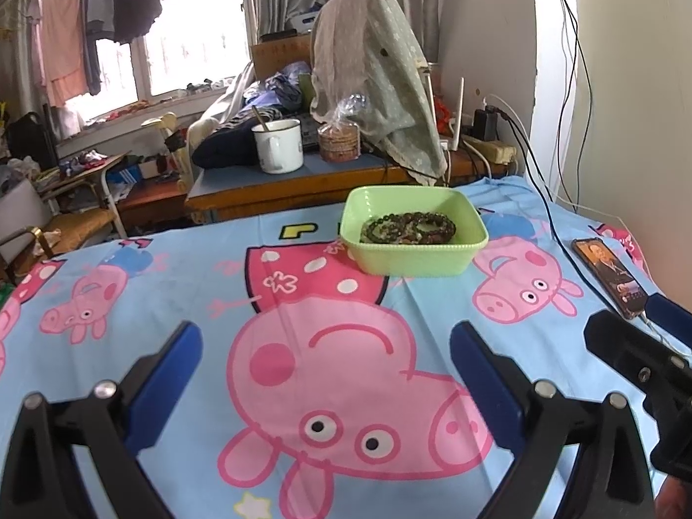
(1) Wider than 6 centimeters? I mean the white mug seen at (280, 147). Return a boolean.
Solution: True
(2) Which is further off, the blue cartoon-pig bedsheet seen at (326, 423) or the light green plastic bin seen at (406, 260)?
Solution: The light green plastic bin.
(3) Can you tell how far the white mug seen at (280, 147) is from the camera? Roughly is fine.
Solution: Approximately 52 centimeters.
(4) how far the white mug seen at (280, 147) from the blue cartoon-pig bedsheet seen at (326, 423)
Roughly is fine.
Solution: Approximately 45 centimeters.
